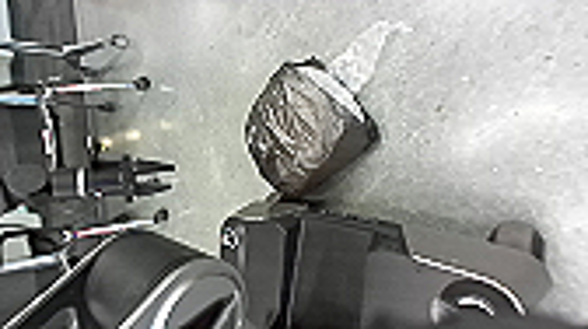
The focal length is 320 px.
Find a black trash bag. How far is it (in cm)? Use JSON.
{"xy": [309, 131], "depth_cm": 71.6}
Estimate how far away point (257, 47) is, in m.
1.059
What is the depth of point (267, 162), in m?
0.823
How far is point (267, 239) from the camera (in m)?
0.712
